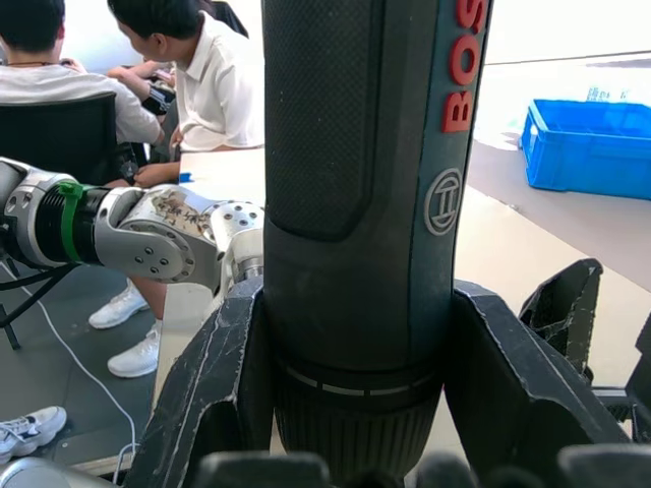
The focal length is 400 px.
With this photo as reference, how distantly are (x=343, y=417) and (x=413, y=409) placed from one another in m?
0.013

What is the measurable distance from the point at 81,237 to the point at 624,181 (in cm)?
60.0

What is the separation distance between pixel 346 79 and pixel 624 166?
0.581 metres

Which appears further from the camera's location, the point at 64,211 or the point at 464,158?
the point at 64,211

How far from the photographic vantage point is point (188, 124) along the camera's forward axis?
1036 mm

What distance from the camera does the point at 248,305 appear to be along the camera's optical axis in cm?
7.4

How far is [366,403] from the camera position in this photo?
0.071 meters

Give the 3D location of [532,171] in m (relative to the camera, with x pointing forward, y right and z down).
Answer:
(0.549, 0.288, -0.097)

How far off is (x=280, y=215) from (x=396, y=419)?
0.142ft

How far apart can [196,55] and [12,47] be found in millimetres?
451

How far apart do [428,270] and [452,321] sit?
1.7 centimetres

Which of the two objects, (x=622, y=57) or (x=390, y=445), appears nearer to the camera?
(x=390, y=445)

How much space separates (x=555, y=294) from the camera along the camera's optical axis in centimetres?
12.7

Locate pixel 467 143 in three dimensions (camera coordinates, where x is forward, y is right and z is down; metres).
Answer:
(0.062, 0.022, -0.015)

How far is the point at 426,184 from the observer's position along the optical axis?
0.061 m

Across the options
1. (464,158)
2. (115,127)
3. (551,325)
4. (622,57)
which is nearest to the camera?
(464,158)

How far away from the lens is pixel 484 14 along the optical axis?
0.060m

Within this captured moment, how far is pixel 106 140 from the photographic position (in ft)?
3.569

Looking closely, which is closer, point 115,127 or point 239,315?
point 239,315

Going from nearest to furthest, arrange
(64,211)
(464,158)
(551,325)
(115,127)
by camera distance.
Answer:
(464,158)
(551,325)
(64,211)
(115,127)

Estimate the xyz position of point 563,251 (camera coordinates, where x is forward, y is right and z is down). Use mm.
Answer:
(385, 232, 11)

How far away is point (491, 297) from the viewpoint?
0.243ft

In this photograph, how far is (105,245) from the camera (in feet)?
0.825
